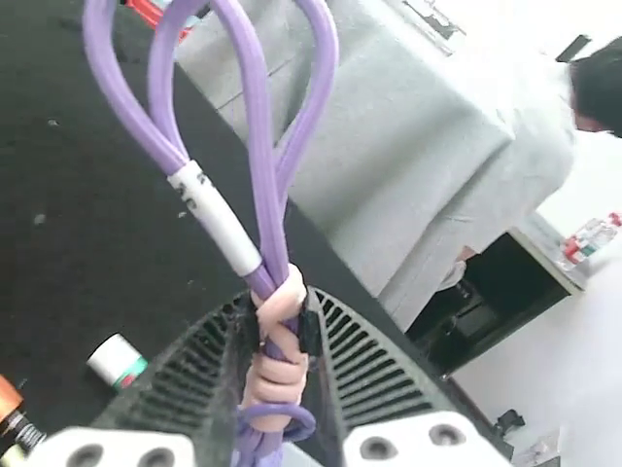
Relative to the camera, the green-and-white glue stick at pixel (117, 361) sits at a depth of 27.4 cm.
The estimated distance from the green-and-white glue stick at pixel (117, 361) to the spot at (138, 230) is 12.7 cm.
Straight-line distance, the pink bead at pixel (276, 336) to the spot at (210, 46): 68.5 cm.
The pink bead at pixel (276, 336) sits 11.9 cm from the camera.
